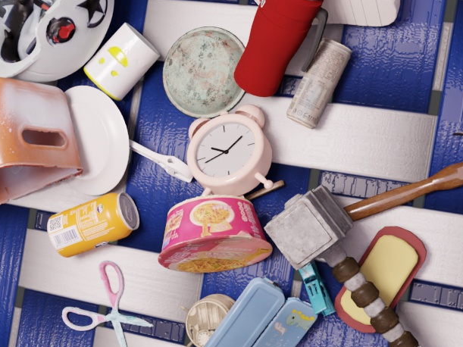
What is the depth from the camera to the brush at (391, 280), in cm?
106.6
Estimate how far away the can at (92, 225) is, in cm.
118.4
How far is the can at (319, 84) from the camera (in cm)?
109.6
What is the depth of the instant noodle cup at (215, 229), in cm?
108.6
